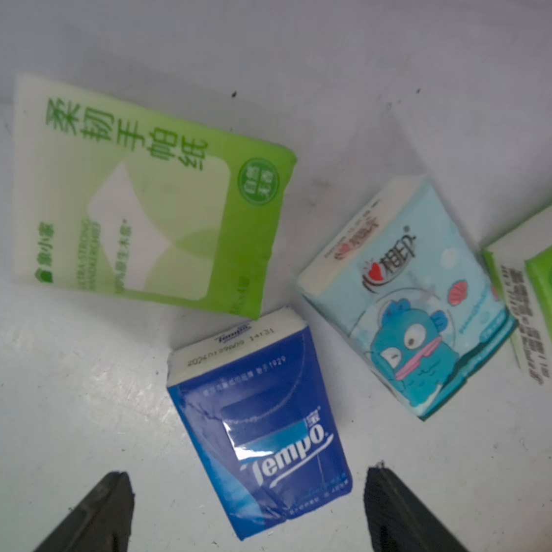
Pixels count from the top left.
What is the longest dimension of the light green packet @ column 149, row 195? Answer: 7.0cm
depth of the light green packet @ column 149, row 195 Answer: 8.9cm
